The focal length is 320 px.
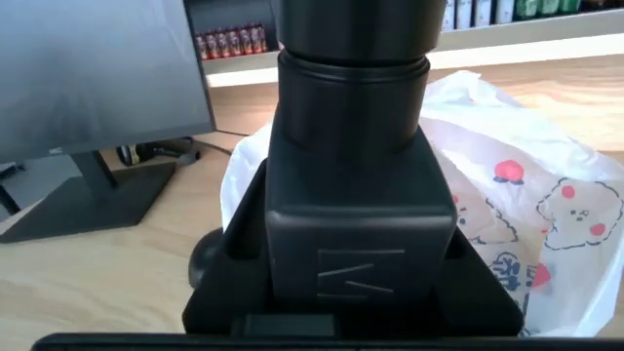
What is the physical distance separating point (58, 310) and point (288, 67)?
0.430 m

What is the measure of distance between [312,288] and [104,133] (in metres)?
0.521

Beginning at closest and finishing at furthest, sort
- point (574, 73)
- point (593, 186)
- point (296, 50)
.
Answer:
point (296, 50)
point (593, 186)
point (574, 73)

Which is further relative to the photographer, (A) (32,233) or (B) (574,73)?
(A) (32,233)

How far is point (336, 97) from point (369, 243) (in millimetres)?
29

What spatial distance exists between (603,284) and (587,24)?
286 mm

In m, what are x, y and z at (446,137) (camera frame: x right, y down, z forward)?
(0.137, -0.040, 0.315)

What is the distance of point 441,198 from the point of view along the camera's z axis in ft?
0.199

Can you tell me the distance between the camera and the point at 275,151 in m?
0.072

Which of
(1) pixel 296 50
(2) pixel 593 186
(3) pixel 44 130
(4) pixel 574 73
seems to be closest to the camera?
(1) pixel 296 50

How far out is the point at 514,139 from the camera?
0.267m

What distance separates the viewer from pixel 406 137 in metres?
0.070

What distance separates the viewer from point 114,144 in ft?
1.592

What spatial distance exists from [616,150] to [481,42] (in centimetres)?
26.8

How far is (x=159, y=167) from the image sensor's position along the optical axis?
619 mm

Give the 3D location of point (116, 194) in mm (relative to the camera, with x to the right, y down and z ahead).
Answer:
(-330, 27, 552)

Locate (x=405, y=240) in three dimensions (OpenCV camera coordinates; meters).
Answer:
(0.018, 0.012, 0.060)

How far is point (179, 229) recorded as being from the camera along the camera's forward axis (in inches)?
17.72

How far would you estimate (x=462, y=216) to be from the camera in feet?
1.209

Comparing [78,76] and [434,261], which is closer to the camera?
[434,261]

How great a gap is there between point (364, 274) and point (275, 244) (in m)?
0.020

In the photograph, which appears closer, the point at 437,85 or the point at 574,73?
the point at 437,85

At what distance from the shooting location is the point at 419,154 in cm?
7.1
